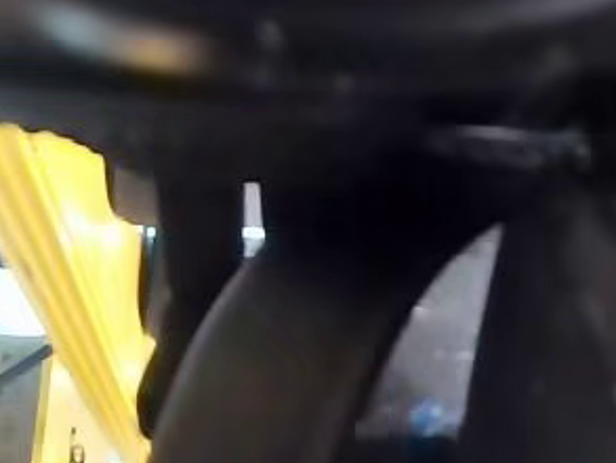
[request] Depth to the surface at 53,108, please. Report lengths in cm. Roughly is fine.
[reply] 6cm
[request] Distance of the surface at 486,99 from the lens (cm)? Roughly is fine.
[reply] 5cm
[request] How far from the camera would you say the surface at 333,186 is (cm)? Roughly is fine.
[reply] 7cm
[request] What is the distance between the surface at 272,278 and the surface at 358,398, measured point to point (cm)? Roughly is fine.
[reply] 2cm
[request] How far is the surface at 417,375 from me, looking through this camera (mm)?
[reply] 73mm
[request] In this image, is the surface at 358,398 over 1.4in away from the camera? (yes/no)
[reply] yes
